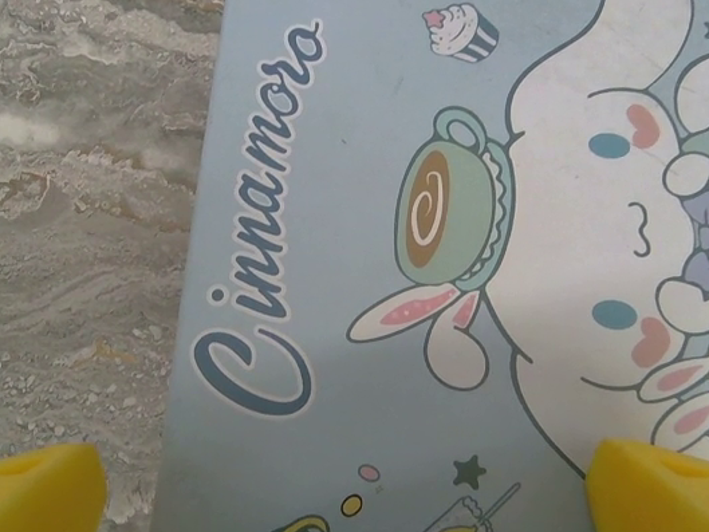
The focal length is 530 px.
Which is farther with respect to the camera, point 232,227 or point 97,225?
point 97,225

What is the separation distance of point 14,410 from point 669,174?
197 mm

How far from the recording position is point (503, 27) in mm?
111

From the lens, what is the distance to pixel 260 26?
0.112 meters

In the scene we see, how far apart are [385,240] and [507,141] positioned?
0.032 meters

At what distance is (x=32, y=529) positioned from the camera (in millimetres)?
72

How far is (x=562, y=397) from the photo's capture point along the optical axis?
0.321ft

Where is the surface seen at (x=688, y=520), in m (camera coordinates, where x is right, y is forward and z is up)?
(0.043, 0.068, -0.033)

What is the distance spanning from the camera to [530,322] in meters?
0.100

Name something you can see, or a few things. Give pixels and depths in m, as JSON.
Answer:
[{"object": "cartoon-printed tin", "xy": [343, 290], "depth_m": 0.101}]

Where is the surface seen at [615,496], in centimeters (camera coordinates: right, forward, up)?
(4.2, 8.5, -3.7)

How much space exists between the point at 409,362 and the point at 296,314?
23 mm

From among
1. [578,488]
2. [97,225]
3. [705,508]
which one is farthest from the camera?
[97,225]

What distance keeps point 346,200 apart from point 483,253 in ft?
0.094

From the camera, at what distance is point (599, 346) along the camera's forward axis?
9.9 centimetres

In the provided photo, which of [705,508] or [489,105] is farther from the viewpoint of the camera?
[489,105]

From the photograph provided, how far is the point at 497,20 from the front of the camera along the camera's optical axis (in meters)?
0.112

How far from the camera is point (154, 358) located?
0.172 m
